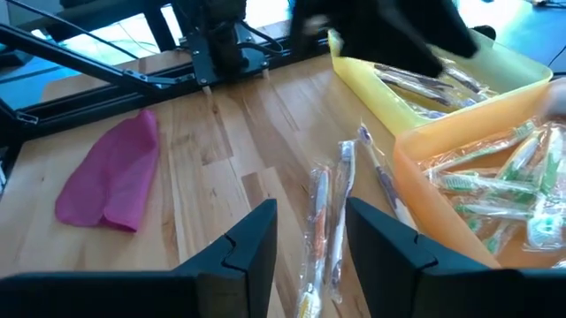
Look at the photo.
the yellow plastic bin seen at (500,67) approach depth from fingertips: 12.6 in
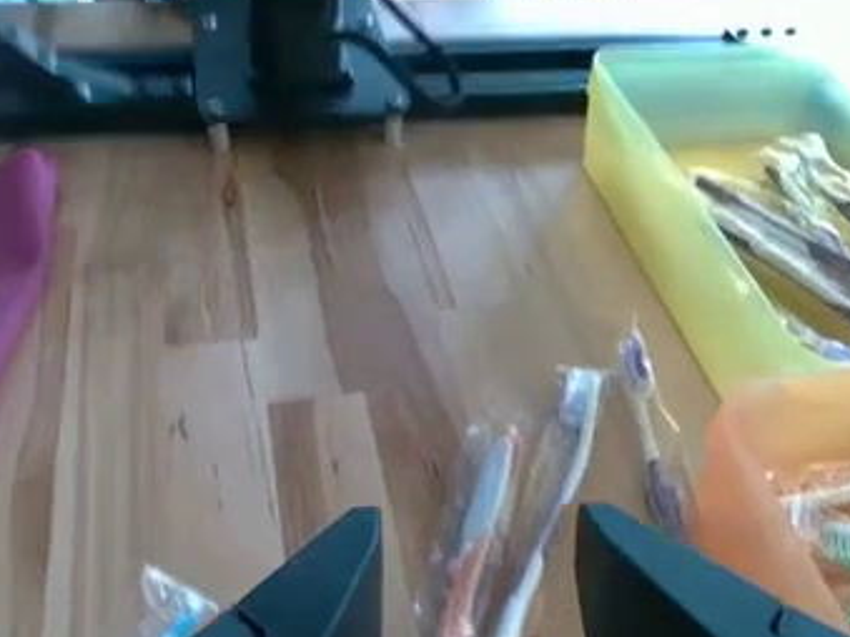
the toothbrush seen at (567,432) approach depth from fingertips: 9.4 in
